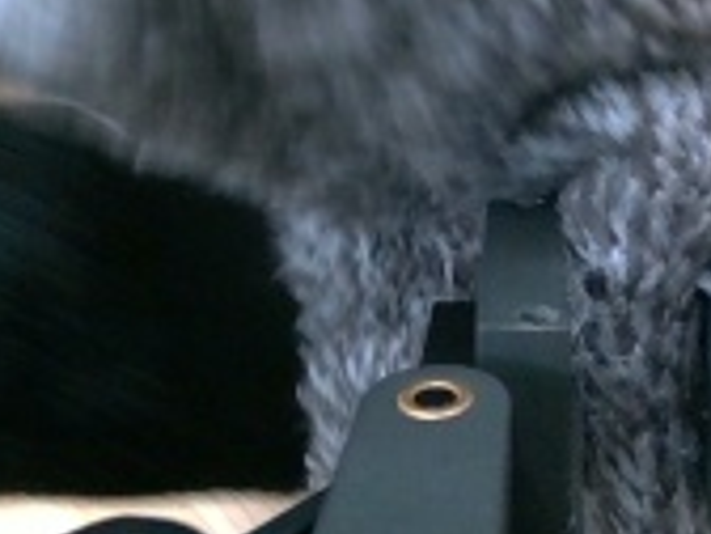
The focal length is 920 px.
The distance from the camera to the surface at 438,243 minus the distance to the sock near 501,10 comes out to 22 millimetres.
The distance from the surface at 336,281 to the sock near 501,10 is 41 millimetres.
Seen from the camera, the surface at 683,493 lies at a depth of 86 millimetres.
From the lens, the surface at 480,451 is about 65 millimetres away.
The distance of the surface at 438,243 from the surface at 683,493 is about 39 millimetres.
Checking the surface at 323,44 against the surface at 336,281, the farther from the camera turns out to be the surface at 336,281.
